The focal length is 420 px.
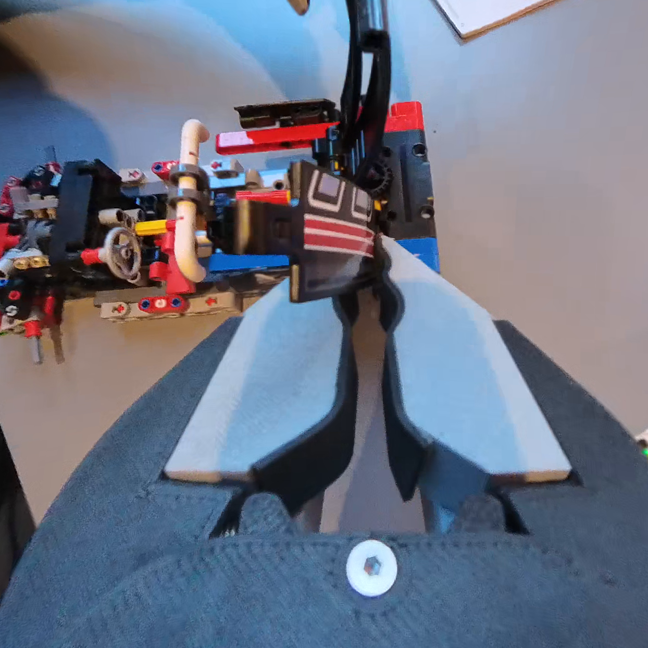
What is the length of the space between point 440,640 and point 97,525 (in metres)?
0.05

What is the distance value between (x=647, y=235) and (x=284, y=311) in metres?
0.21

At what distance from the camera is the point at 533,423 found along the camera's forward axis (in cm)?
7.1

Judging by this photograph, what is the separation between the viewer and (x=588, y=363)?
198 millimetres

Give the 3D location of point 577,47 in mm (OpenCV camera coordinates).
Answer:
(159, -174, 228)

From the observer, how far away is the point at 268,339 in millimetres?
92

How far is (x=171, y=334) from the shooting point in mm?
244

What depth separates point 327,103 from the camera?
0.19m

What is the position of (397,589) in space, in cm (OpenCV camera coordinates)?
(0.9, 3.0, 5.1)

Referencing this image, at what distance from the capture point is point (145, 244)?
0.759 feet

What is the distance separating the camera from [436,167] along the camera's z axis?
0.760 ft

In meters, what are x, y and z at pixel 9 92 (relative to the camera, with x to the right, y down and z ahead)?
(-0.214, -0.162, 0.300)

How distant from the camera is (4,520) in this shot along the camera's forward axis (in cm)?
33.9

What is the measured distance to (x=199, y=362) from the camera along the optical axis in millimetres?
88
